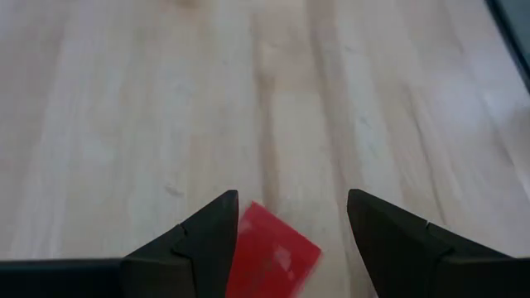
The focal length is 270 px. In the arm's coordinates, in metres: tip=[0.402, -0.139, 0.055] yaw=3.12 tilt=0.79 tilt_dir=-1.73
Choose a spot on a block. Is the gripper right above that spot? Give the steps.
Block: at (271, 253)
Going straight down, the gripper lands at: (278, 214)
Error right in the image ~ -0.004 m
Error up in the image ~ -0.019 m
Image right, in the arm's axes = (cos(yaw), sin(yaw)) = (cos(3.12), sin(3.12)) = (-1.000, 0.022)
Image up, in the arm's axes = (-sin(yaw), cos(yaw)) = (-0.022, -1.000)
Move = error right * image right + error up * image up = -0.004 * (-1.000, 0.022) + (-0.019) * (-0.022, -1.000) = (0.004, 0.019) m
Target = tip + move = (0.402, -0.139) + (0.004, 0.019) = (0.406, -0.120) m
Distance to move = sqrt(0.004**2 + 0.019**2) = 0.019 m
Lined up (within 0.02 m)? 0.019 < 0.02, so yes
